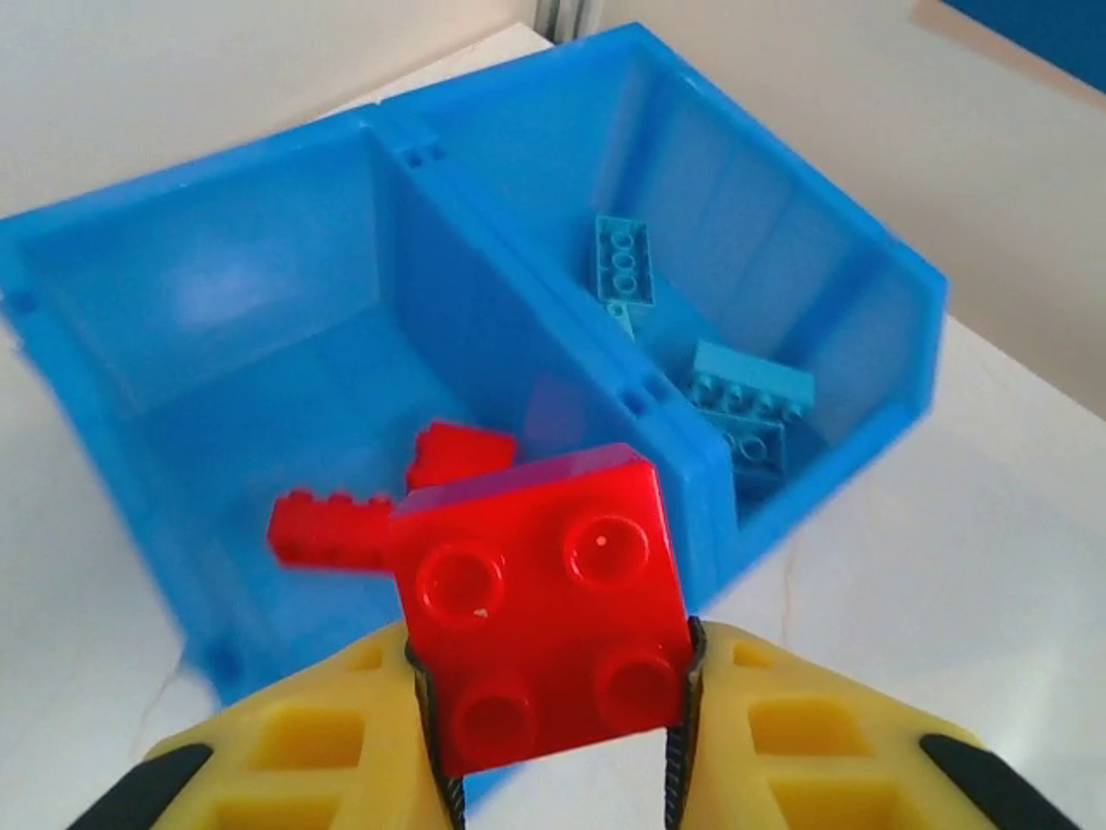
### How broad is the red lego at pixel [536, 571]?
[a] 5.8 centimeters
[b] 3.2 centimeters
b

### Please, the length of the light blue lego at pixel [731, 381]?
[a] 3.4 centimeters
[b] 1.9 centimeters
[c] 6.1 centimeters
c

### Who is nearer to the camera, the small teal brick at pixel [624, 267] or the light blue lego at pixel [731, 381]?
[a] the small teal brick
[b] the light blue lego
b

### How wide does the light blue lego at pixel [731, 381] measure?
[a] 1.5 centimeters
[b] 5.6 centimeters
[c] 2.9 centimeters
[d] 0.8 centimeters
c

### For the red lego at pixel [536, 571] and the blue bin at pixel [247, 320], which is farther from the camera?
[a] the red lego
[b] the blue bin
b

